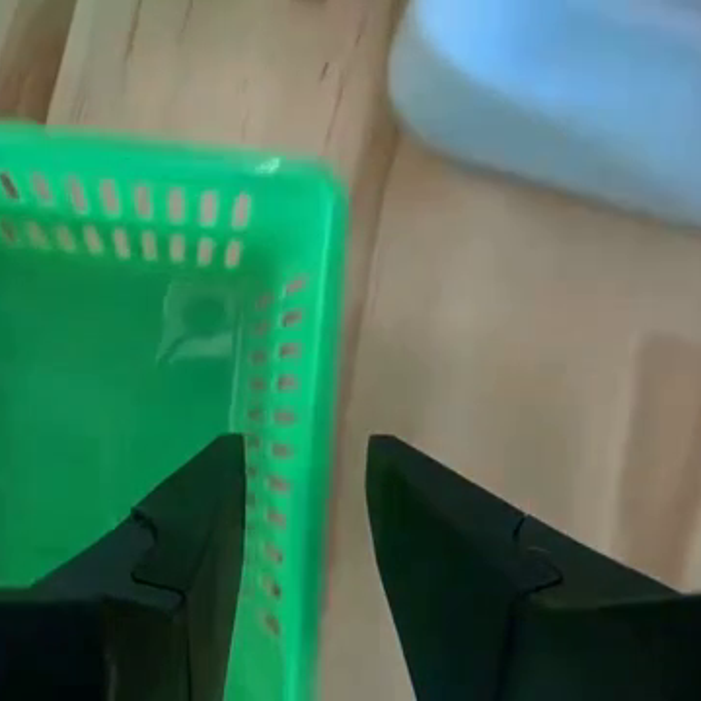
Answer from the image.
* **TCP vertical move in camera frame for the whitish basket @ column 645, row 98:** Up
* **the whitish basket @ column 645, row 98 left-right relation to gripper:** Right
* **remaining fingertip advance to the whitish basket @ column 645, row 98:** 10.9 centimetres
